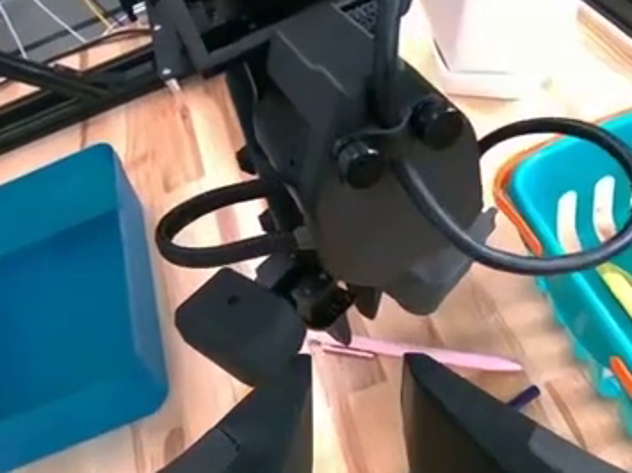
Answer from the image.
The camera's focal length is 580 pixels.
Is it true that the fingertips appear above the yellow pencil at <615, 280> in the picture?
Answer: no
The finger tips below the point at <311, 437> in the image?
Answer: no
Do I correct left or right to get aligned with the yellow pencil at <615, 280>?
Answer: right
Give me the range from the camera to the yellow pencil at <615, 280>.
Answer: 14.8 inches
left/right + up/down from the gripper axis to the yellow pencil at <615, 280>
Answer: right 7.5 inches, down 3.1 inches
